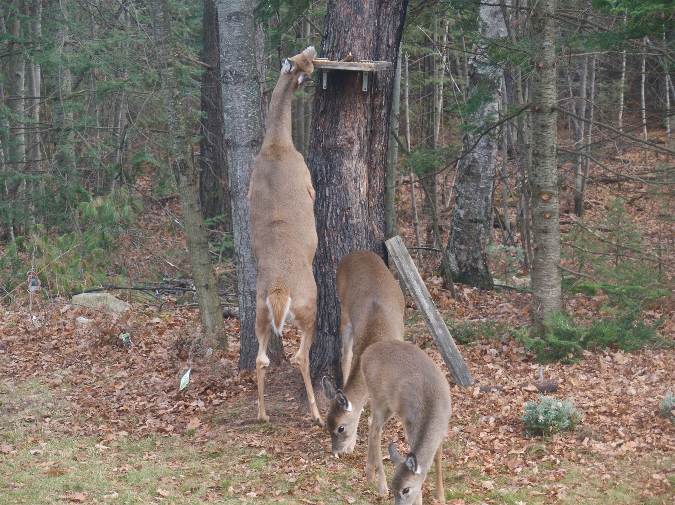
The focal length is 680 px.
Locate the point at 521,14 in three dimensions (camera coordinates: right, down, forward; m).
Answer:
(3.61, -4.68, 13.41)

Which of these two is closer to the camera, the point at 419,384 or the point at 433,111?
the point at 419,384

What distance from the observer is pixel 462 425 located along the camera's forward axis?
7.03m

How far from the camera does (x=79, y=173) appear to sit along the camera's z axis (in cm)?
1662

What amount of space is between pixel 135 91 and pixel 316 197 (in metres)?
9.37

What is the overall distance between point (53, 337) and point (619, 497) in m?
8.85

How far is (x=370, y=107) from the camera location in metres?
7.50

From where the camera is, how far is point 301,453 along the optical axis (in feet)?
21.5

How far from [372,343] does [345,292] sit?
749 millimetres

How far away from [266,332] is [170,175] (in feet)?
33.6

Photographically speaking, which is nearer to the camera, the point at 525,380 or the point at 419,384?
the point at 419,384

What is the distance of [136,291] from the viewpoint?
557 inches

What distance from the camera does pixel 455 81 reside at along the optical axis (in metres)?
18.1

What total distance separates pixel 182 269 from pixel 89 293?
309 cm

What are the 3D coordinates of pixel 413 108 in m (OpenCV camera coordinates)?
(2.50, -4.71, 22.39)

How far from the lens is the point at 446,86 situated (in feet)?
81.1

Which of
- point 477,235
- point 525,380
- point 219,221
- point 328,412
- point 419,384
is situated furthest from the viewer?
point 219,221

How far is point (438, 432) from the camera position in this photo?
17.0 feet

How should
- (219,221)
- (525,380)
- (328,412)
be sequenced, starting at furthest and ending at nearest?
(219,221), (525,380), (328,412)

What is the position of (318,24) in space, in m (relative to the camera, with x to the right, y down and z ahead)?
(-0.55, -6.52, 19.53)

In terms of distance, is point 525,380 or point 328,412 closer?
point 328,412

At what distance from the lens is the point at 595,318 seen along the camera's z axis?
381 inches

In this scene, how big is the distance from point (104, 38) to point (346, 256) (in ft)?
40.2
